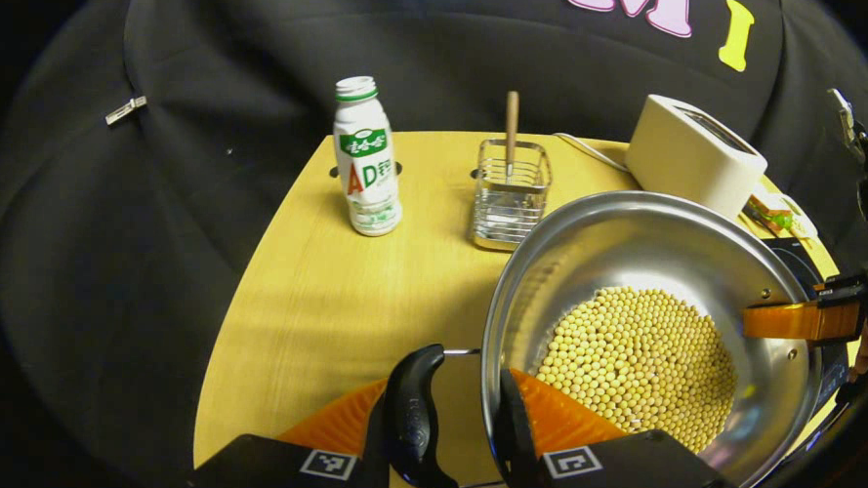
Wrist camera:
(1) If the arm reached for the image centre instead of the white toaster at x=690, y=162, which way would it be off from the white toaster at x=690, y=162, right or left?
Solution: left
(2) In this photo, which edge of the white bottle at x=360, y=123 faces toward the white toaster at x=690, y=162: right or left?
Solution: right
